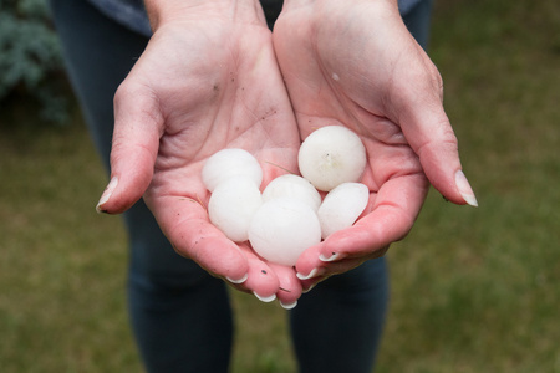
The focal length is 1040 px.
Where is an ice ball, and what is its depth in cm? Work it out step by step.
Location: (284, 230)
Endpoints: (250, 243), (317, 218)
Span in the image = √((317 − 250)² + (243 − 218)²) = 72 px
True span ≈ 3.5 cm
Distance from the camera = focal length × true span ÷ span in the image = 1040 × 3.5 ÷ 72 = 50.6 cm
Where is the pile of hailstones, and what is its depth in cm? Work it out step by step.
Location: (289, 195)
Endpoints: (209, 216), (361, 174)
Span in the image = √((361 − 209)² + (216 − 174)²) = 158 px
True span ≈ 7.9 cm
Distance from the camera = focal length × true span ÷ span in the image = 1040 × 7.9 ÷ 158 = 52.0 cm
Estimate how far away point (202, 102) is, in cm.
53.8
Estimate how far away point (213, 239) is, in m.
0.469
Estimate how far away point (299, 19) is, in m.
0.558
